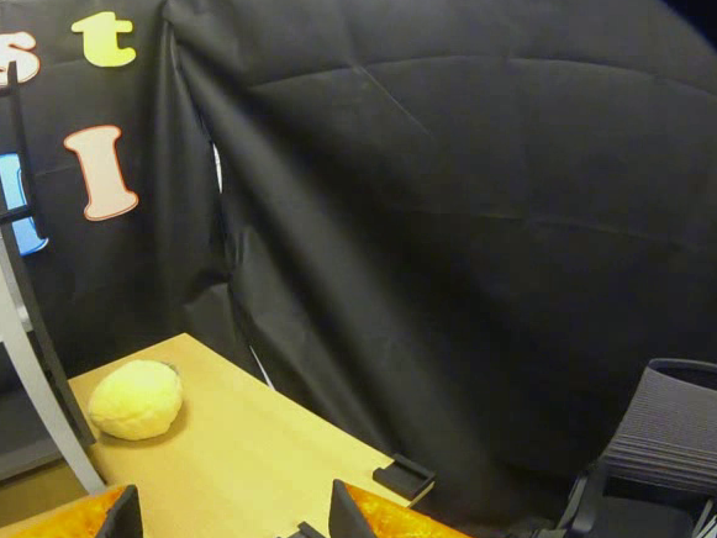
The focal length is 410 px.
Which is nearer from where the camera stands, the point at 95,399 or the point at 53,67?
the point at 95,399

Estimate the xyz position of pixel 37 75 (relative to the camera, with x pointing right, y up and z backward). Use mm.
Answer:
(-767, 663, -679)

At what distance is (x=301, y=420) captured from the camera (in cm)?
62.6

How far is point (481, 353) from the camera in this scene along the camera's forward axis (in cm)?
74.5

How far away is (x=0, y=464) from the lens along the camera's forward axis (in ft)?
0.938

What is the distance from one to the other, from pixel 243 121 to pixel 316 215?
1.173 feet

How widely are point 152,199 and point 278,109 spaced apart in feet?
1.602

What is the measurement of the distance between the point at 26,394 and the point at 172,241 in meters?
0.701

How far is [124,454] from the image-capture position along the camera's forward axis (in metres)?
0.505

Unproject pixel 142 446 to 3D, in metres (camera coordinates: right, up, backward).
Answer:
(-0.356, -0.343, -0.533)

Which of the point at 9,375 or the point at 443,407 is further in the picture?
the point at 443,407

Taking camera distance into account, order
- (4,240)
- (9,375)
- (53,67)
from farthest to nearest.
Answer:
1. (53,67)
2. (9,375)
3. (4,240)

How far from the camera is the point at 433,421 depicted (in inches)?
32.43

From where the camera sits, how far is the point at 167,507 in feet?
1.337

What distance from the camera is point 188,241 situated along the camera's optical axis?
42.24 inches

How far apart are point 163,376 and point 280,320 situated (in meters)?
0.475

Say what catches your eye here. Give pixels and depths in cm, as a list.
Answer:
- yellow plush (137, 399): 54.1 cm

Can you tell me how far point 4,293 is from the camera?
0.147m
